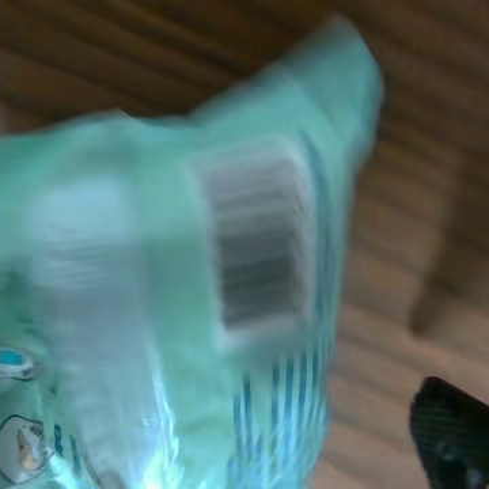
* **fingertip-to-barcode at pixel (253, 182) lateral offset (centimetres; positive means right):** 0.9
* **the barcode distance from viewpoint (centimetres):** 8.1
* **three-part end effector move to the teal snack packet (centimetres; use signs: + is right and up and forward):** [-1.7, 3.6, 0.1]
